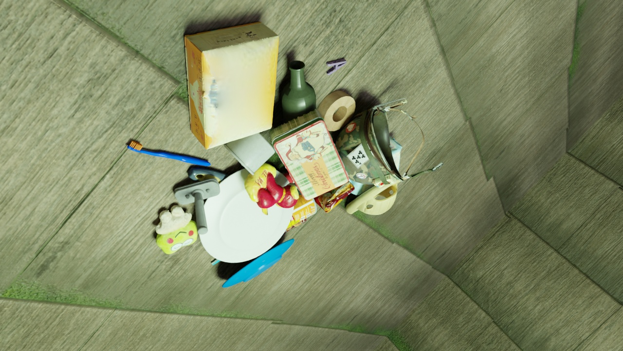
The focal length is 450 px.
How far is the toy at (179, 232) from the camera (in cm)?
94.7
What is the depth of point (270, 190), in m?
0.932
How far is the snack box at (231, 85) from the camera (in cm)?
78.5
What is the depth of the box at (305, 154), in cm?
94.7
